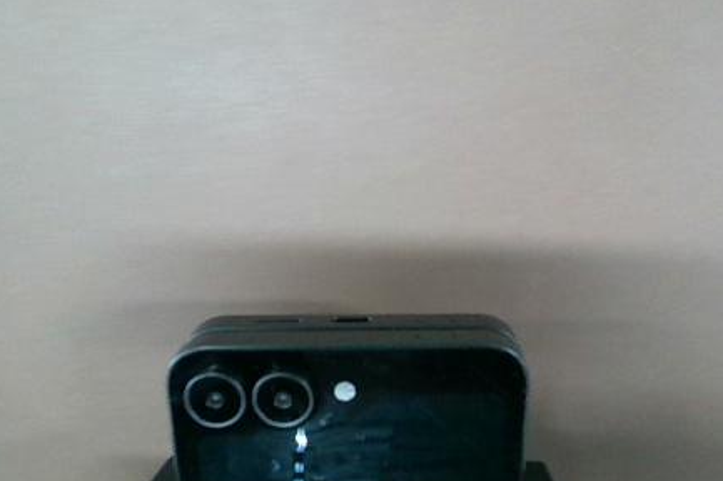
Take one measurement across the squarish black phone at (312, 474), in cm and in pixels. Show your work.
Actual size ≈ 6.9 cm
Edges: (179, 474), (520, 474)
Size in pixels = 520 - 179 = 341 px
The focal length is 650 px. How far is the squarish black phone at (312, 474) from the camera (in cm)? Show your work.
Depth = focal length · actual size / size in pixels = 650 · 6.9 / 341 = 13.2 cm
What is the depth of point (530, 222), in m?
0.175
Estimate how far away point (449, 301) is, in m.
0.176
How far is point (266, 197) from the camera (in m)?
0.171
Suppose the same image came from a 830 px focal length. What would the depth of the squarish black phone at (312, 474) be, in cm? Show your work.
Depth = focal length · actual size / size in pixels = 830 · 6.9 / 341 = 16.8 cm
